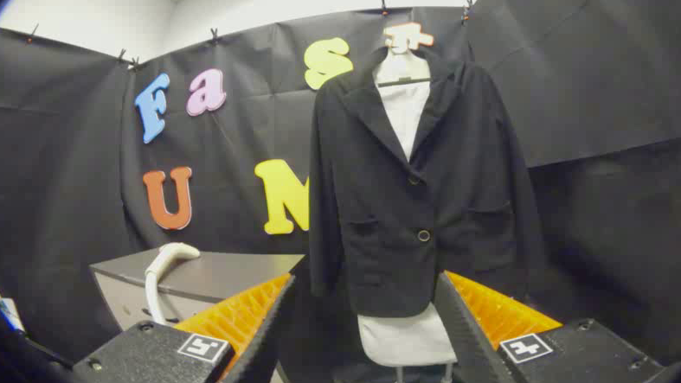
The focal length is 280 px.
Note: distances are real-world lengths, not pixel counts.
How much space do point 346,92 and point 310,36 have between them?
1.999 feet

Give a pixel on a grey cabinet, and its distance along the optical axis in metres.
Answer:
(226, 272), 0.576 metres

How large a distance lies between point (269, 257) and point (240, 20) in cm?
157.0

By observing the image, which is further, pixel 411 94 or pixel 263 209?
pixel 263 209

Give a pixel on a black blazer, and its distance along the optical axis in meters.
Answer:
(416, 191), 0.517 meters

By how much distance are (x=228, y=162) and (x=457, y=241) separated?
2.893ft

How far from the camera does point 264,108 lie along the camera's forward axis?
99.8cm

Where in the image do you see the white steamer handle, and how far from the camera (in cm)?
[167,264], 52.9 cm

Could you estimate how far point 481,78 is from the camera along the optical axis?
20.30 inches

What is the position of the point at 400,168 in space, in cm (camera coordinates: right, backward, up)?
(11.5, -52.9, 5.1)

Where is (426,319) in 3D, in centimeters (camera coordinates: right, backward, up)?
(16.5, -49.8, -30.8)

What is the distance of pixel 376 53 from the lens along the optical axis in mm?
609

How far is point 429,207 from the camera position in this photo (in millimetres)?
506

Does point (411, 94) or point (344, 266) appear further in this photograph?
point (344, 266)

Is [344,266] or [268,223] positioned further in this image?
[268,223]

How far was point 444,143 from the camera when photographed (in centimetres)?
51.3

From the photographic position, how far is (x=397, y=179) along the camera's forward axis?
1.748 feet

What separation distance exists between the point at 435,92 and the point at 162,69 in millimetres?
1322

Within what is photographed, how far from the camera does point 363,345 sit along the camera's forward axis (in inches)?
22.38

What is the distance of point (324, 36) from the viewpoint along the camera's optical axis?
3.138ft
